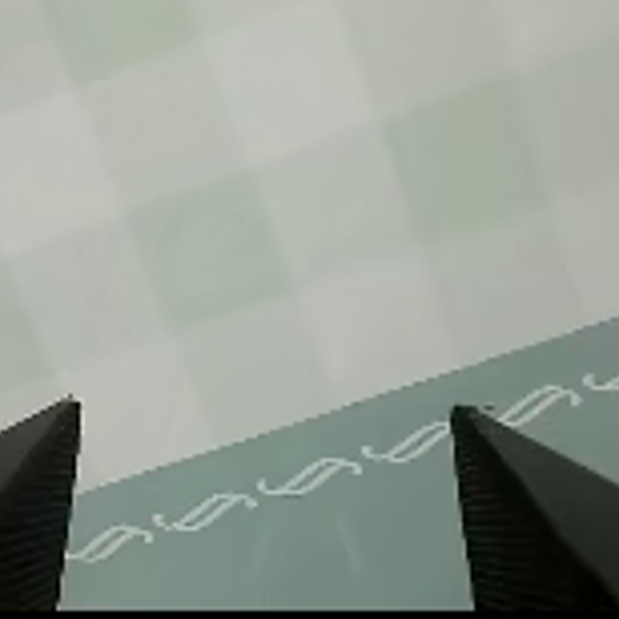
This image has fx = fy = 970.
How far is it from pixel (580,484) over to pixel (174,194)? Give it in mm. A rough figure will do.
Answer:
200
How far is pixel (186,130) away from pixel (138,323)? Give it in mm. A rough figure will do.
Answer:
60
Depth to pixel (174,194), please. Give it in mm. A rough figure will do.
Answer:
279
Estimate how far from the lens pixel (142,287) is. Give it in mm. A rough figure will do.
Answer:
287
